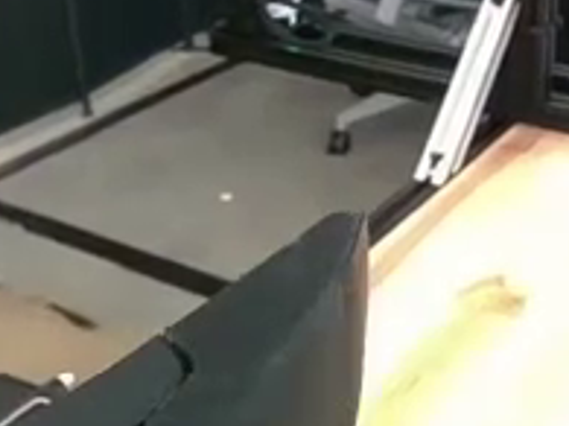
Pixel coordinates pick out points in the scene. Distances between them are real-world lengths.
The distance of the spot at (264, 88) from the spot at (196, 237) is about 0.853 m.
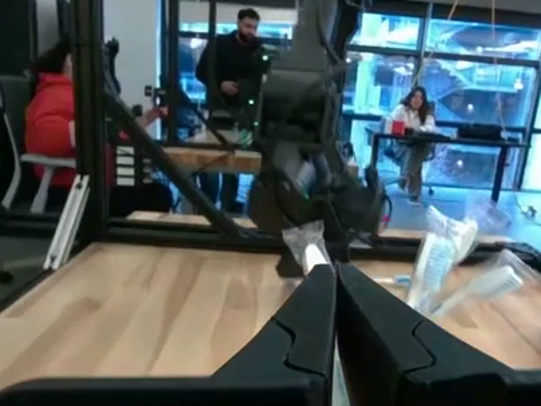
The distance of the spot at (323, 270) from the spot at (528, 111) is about 5.099 m.
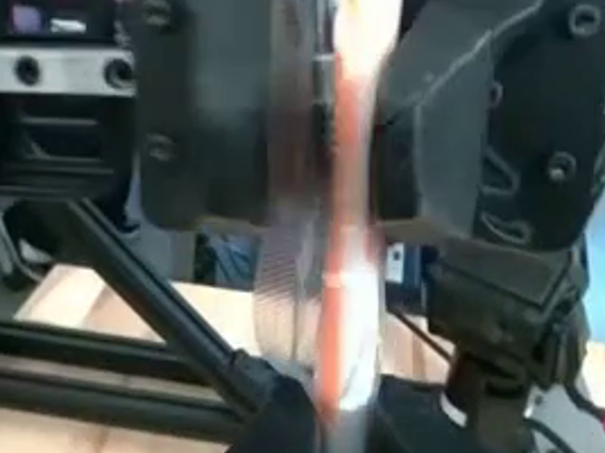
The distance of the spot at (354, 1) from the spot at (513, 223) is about 0.062 m.
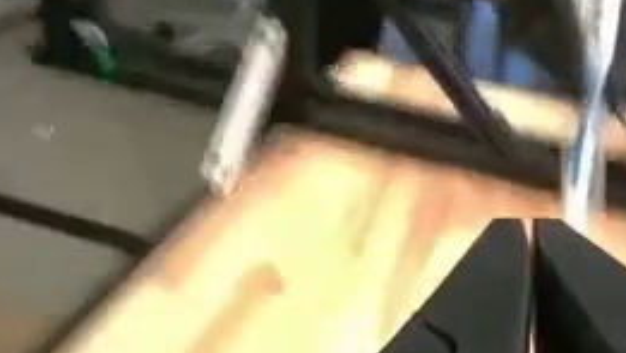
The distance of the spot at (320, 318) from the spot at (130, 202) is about 1.550 m.
